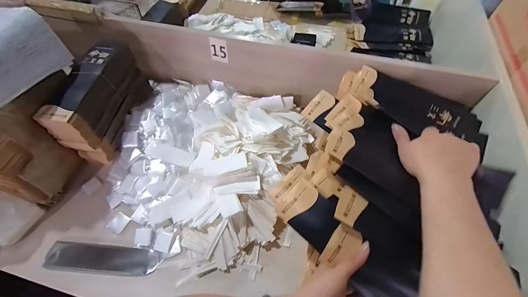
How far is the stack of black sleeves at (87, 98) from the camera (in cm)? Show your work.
Edge pixels: (132, 52), (58, 142)
Physical size: about 30.6 cm
Apparent size = sqrt((132 - 58)^2 + (142 - 52)^2) = 117 px
Focal length: about 230 px
Distance from the camera = focal length * physical size / apparent size = 230 * 30.6 / 117 = 60.2 cm
